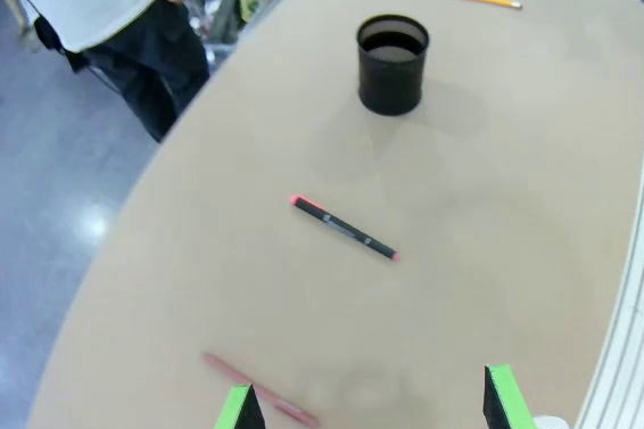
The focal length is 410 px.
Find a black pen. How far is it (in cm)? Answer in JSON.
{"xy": [312, 208], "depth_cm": 45.4}
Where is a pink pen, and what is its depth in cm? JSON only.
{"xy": [287, 407], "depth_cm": 40.0}
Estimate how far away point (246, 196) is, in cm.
47.0
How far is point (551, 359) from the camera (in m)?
0.413
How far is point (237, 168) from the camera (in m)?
0.480
